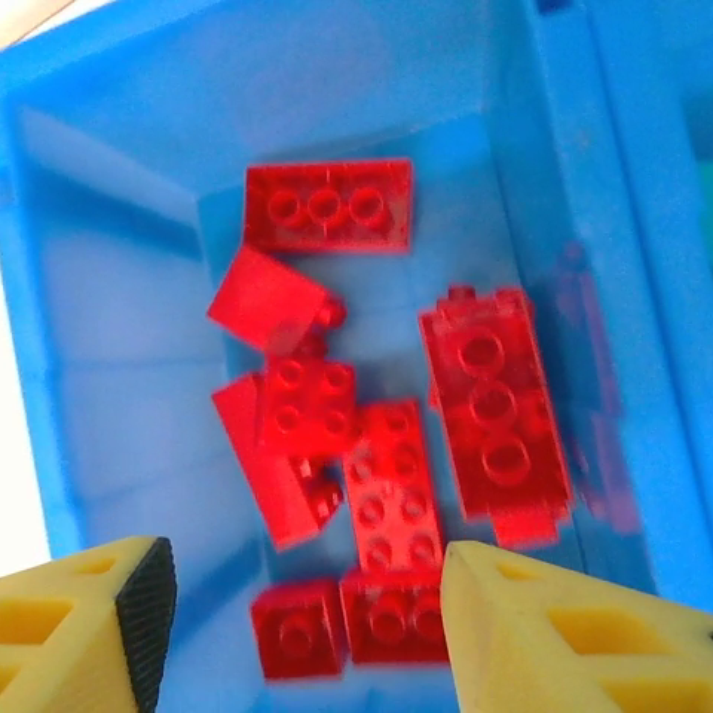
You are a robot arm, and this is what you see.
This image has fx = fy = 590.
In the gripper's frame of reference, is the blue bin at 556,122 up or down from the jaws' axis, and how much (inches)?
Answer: Up 2.4 in
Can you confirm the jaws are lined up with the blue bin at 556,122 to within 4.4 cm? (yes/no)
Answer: No
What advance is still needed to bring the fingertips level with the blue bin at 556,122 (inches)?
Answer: About 2.3 in
